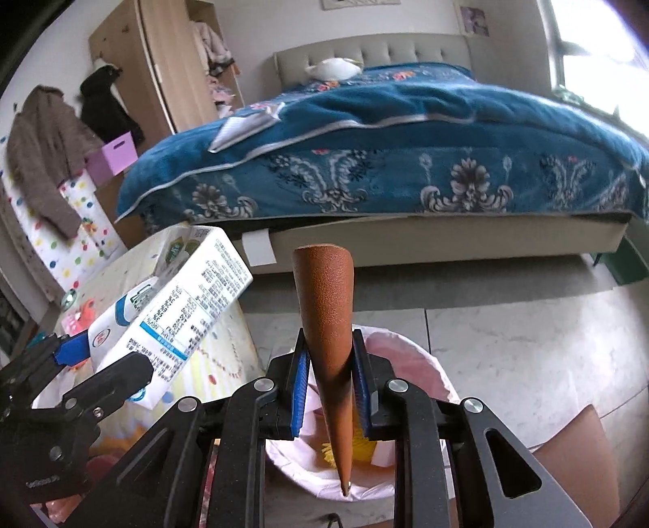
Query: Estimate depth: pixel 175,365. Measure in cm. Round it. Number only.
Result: 10
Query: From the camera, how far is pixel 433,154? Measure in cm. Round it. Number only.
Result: 40
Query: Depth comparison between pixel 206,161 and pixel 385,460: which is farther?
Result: pixel 206,161
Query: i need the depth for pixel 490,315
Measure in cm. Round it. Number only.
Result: 60
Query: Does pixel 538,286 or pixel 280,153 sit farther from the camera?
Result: pixel 538,286
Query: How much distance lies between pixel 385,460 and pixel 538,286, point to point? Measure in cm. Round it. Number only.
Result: 73
